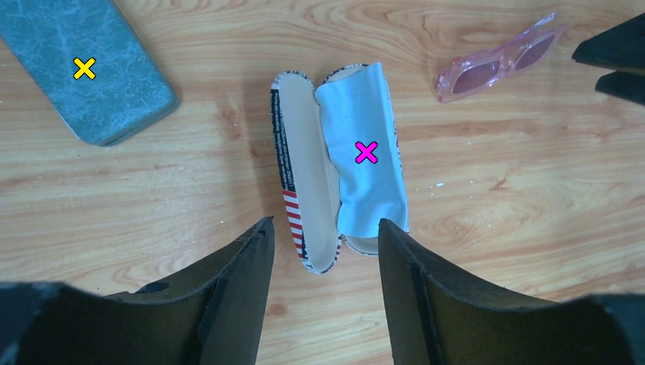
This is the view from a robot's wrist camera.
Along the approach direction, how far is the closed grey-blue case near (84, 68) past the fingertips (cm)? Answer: 11.0 cm.
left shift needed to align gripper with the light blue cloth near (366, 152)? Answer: No.
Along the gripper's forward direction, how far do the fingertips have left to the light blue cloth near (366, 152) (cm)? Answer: 11.5 cm.
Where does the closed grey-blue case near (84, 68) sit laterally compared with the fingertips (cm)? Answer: Left: 15.7 cm.
